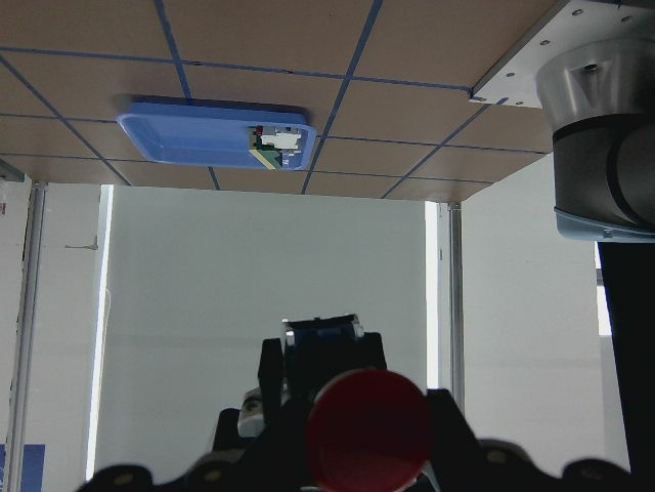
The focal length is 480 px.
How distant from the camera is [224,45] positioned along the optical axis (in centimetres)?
61.1

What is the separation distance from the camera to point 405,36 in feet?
1.915

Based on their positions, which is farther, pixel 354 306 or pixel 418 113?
pixel 354 306

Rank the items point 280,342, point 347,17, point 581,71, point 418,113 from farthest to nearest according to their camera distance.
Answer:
point 418,113 > point 581,71 > point 347,17 > point 280,342

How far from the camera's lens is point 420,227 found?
101.75 inches

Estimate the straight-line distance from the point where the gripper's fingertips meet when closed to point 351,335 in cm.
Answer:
4.7

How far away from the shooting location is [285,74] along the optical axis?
2.237 ft

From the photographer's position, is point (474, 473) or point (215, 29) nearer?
point (474, 473)

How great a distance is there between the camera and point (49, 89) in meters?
0.740

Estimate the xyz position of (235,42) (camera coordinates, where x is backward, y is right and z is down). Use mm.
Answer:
(-602, -119, -257)

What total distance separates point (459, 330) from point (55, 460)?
2.020m

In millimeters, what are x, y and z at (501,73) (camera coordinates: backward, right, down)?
(-650, 236, -236)

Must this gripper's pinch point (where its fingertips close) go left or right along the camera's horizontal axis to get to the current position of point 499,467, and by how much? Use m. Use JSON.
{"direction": "right", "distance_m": 0.027}

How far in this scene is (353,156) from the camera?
1.043 meters

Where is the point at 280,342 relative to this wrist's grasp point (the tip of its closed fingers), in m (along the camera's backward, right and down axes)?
(-0.040, -0.032, -0.017)

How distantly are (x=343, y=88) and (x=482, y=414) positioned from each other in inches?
90.84

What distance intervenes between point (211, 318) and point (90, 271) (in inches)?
24.95

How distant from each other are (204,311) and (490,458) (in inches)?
94.90

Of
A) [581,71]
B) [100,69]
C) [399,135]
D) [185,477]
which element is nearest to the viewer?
[185,477]

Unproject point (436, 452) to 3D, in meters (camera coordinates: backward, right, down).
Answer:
(-0.132, 0.030, 0.057)

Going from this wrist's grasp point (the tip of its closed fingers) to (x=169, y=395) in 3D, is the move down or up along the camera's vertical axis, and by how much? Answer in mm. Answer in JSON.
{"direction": "down", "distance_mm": 677}

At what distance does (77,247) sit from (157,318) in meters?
0.524

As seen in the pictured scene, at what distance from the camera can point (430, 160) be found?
1059 mm

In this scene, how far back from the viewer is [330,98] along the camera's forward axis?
759 mm

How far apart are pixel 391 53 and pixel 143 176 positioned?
827 millimetres

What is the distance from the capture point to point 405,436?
0.135m

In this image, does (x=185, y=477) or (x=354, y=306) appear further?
(x=354, y=306)
